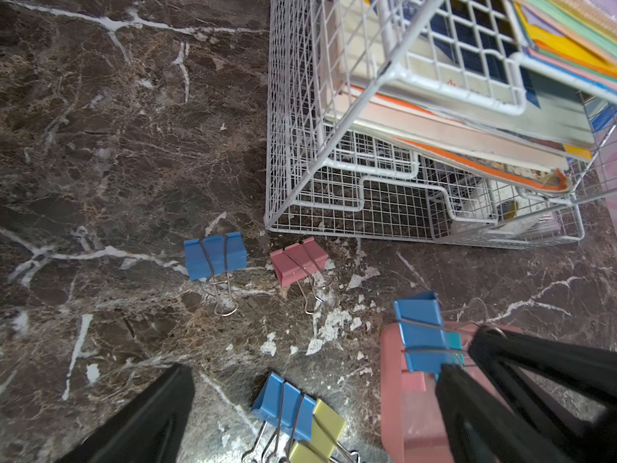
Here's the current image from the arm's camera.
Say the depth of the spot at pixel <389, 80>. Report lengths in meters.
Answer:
0.083
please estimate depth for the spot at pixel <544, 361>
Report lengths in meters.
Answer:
0.121
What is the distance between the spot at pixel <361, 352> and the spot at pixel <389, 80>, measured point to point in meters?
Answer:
0.250
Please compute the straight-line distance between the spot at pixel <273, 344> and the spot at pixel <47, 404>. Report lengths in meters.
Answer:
0.163
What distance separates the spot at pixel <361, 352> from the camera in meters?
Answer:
0.270
